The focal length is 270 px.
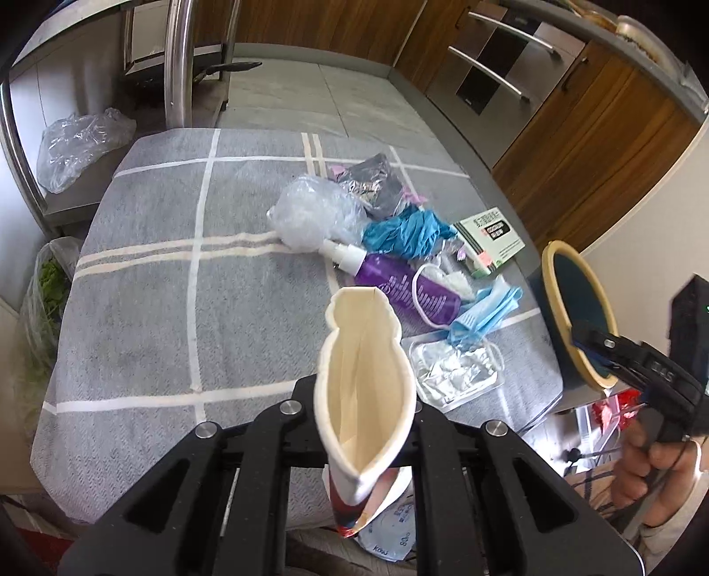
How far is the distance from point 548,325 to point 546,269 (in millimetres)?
77

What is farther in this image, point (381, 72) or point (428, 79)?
point (381, 72)

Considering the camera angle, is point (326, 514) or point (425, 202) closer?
point (326, 514)

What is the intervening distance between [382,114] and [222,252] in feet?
3.452

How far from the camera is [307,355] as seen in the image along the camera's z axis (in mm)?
188

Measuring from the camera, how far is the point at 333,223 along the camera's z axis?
0.205 m

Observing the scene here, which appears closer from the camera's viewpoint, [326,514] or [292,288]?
[326,514]

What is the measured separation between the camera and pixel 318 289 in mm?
217

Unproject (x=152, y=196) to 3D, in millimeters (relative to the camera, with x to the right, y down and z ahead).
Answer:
(-195, -92, 203)

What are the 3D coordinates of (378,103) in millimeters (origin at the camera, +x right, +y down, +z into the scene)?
(122, -851, 1023)

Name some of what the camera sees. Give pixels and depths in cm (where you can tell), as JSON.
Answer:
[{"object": "grey tiled floor", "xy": [319, 98], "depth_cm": 88.6}, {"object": "white wall", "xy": [656, 248]}, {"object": "cup", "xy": [364, 390], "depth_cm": 8.4}]

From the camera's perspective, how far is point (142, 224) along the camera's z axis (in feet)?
0.615

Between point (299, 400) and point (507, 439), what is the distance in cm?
6.9

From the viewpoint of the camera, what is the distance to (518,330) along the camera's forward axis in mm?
268

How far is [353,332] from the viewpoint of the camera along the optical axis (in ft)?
0.325

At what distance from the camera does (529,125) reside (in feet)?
1.886

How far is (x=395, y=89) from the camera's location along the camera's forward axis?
1.230m

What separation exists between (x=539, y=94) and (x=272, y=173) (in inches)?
32.50
